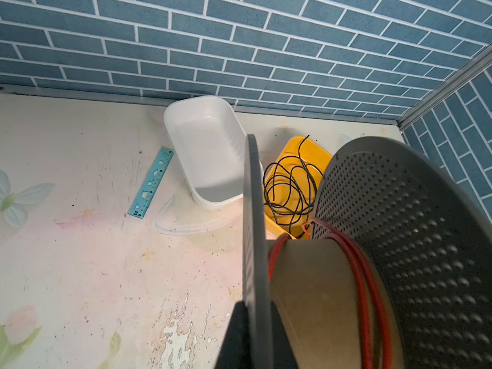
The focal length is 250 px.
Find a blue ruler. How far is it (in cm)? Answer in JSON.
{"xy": [145, 196], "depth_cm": 51.4}
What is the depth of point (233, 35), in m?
0.53
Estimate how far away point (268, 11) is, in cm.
49.5
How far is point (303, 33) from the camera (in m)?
0.55
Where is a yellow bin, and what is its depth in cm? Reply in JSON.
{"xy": [313, 153], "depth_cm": 65.1}
